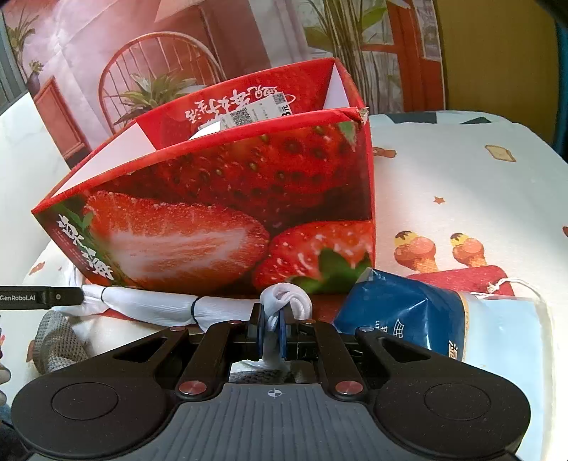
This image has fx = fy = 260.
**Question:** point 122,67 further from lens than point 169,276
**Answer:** Yes

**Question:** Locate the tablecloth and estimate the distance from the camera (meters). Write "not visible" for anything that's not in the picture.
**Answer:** 461,170, 0.24 m

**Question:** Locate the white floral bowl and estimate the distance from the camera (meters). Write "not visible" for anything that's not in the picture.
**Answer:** not visible

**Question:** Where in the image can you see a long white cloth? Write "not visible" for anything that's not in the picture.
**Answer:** 156,307

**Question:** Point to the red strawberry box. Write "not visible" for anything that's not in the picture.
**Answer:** 227,213

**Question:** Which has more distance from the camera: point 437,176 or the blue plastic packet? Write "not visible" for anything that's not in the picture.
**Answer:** Point 437,176

